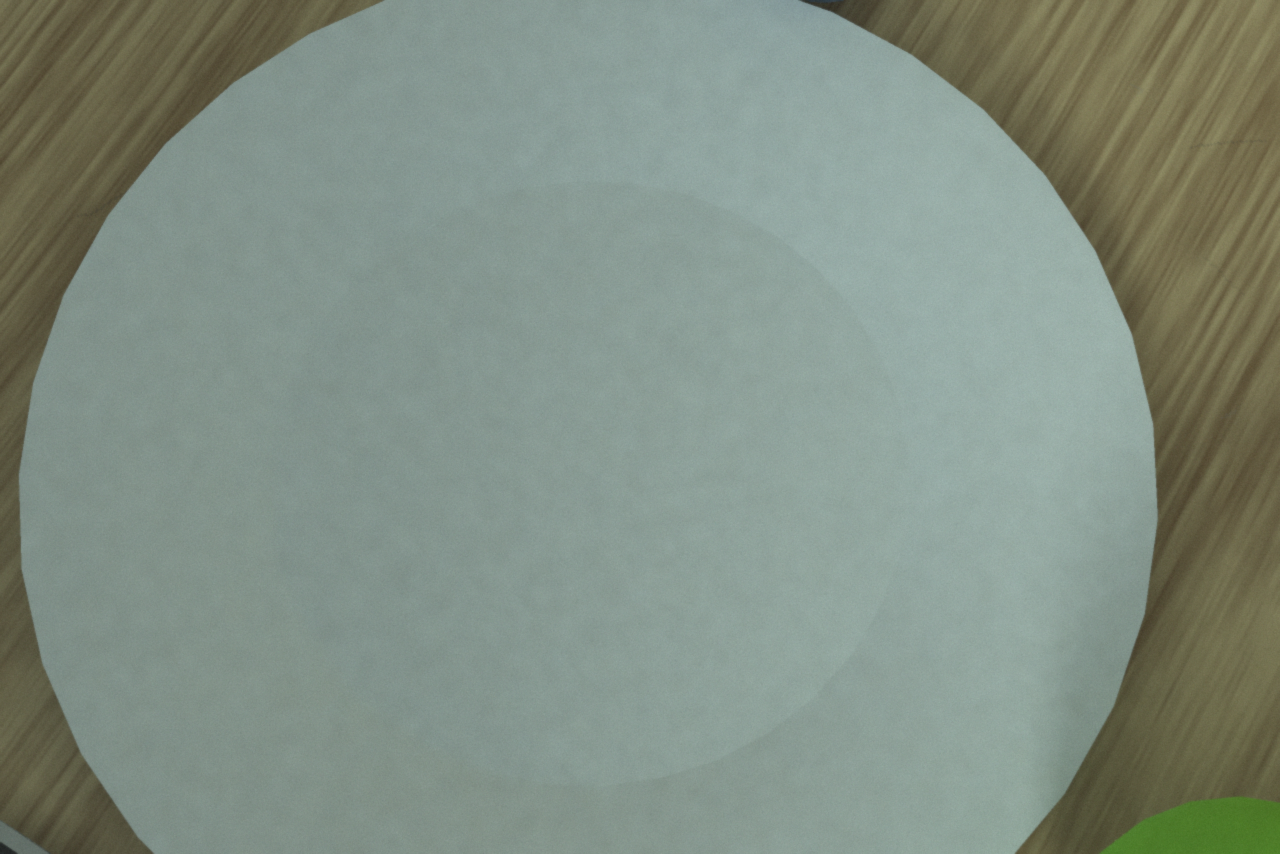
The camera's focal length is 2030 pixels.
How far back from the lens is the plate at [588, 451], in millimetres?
477 millimetres
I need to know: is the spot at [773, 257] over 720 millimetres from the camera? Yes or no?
no
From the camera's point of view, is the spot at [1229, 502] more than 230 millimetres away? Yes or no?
yes
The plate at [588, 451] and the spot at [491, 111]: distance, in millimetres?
91 millimetres
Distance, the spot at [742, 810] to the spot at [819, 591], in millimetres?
54 millimetres
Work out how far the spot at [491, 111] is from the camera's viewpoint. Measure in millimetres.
502 millimetres
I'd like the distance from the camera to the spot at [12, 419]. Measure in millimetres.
484 millimetres
